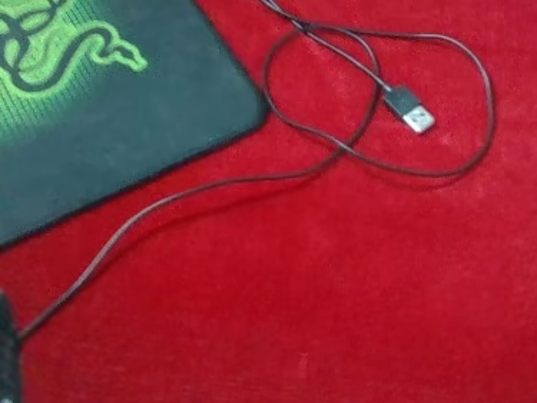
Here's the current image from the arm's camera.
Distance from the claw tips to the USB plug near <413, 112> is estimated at 36 cm.
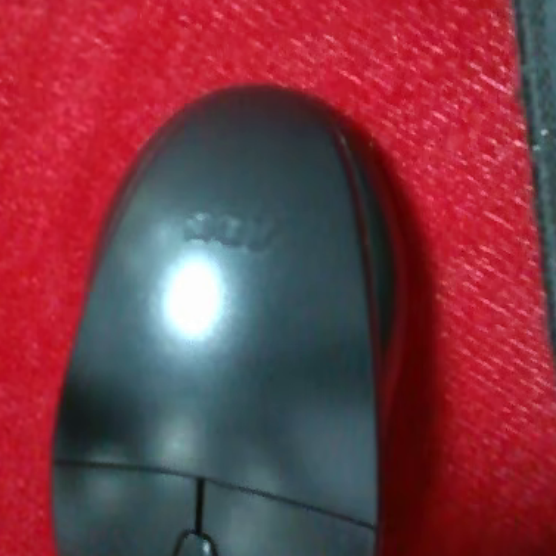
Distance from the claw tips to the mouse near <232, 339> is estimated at 2 cm.
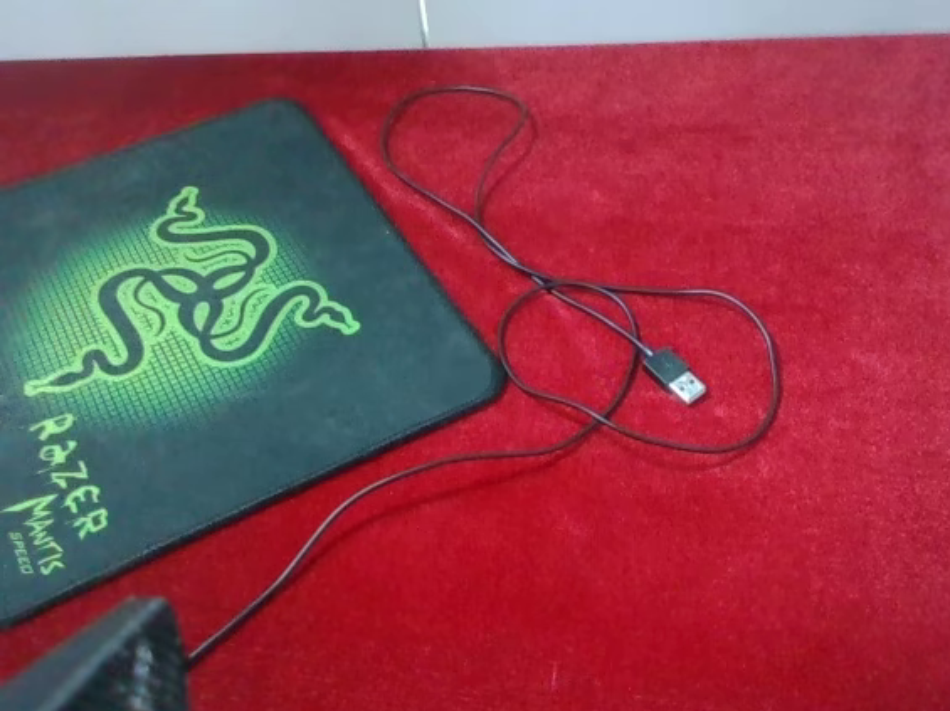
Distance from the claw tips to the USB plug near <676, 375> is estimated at 35 cm.
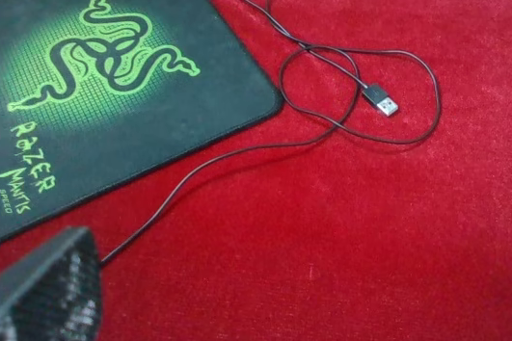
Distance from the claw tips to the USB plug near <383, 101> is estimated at 35 cm.
